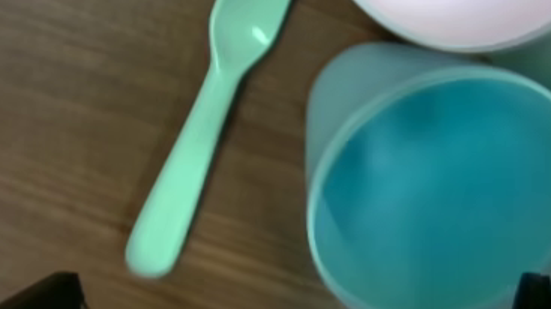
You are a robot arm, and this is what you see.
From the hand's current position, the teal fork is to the left.
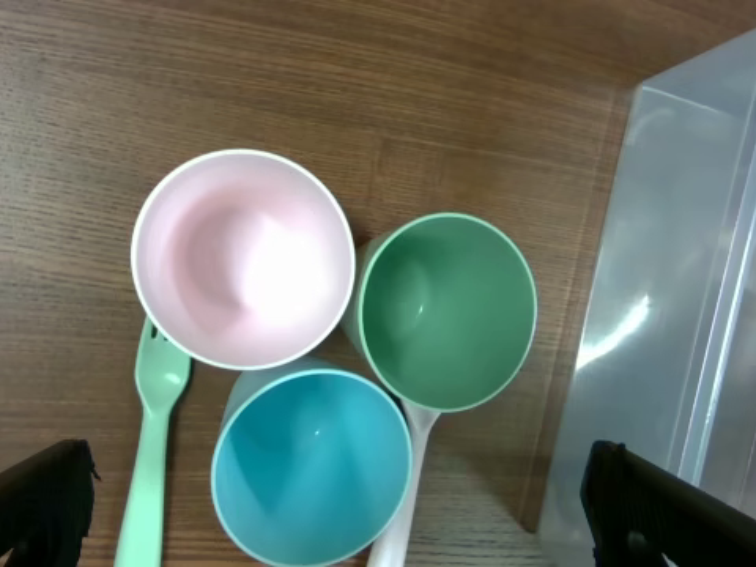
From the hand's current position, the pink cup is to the left.
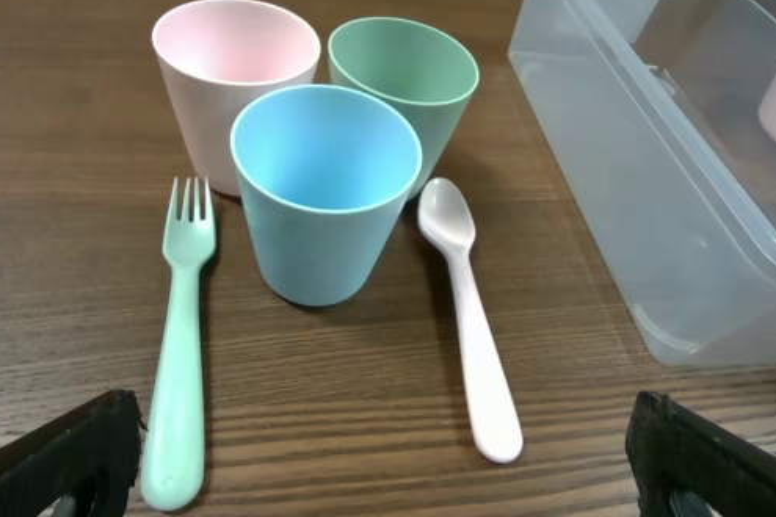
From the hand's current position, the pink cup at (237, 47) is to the left.
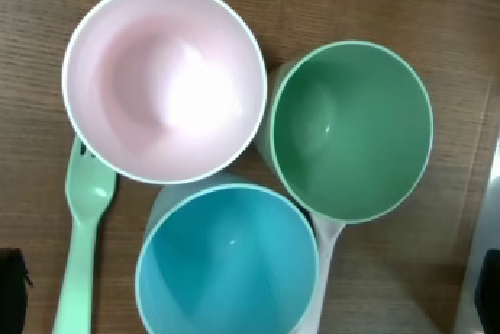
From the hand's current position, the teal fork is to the left.
